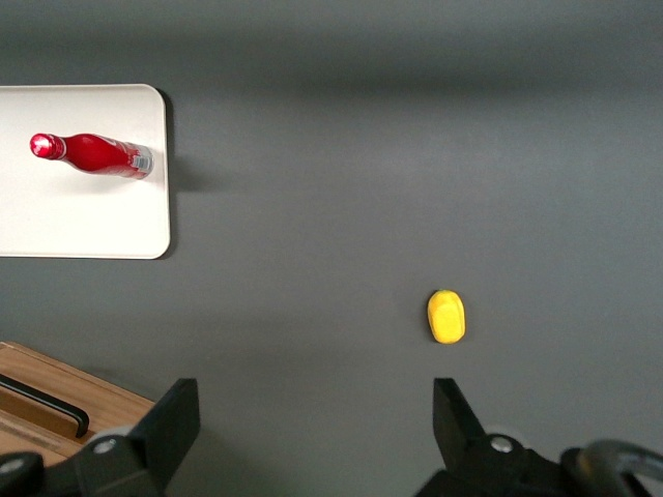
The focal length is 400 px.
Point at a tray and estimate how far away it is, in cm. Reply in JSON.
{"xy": [60, 211], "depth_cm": 63.6}
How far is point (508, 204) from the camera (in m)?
0.587
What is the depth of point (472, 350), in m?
0.615
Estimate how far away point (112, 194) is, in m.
0.626
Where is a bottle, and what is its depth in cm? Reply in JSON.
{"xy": [95, 154], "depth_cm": 49.3}
